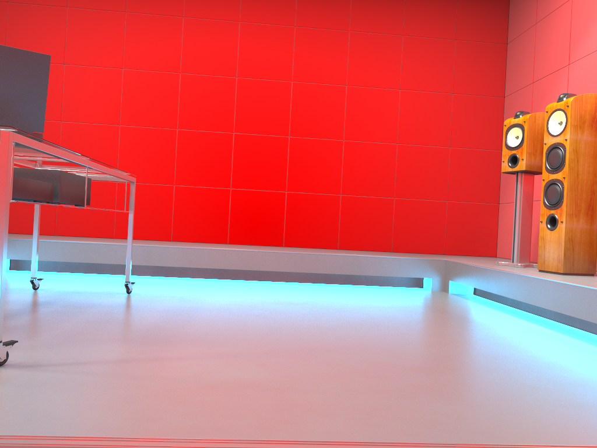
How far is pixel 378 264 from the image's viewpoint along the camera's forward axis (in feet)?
12.9

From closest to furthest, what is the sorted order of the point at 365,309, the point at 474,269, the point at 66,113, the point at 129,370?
the point at 129,370, the point at 365,309, the point at 474,269, the point at 66,113

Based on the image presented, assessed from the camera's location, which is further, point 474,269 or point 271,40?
point 271,40

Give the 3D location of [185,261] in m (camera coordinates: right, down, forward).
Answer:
(-0.84, 0.28, 3.82)

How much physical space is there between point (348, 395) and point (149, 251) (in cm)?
271

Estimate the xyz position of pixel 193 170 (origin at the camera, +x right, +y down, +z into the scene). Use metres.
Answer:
(-0.94, -0.48, 4.61)

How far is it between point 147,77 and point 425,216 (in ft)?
9.19

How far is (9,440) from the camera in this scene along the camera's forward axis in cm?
44

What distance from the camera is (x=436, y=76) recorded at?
15.7 ft

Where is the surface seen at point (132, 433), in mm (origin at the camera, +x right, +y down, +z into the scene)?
(-345, 435, 1074)

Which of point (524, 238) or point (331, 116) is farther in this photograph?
point (331, 116)

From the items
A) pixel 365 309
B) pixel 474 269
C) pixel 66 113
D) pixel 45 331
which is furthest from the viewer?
pixel 66 113

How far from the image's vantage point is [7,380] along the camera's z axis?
1372 millimetres

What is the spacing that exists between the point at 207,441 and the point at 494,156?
4.85 m

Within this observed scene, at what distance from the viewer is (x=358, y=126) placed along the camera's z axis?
4.73 meters

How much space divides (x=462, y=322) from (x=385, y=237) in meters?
2.16

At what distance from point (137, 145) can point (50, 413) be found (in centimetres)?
369

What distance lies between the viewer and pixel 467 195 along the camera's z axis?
4.82 meters

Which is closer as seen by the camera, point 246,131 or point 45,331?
point 45,331

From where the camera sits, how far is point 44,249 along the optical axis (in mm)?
3736

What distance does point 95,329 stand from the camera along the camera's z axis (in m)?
2.04

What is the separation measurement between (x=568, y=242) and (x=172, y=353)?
2287 mm

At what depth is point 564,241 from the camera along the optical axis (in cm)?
290
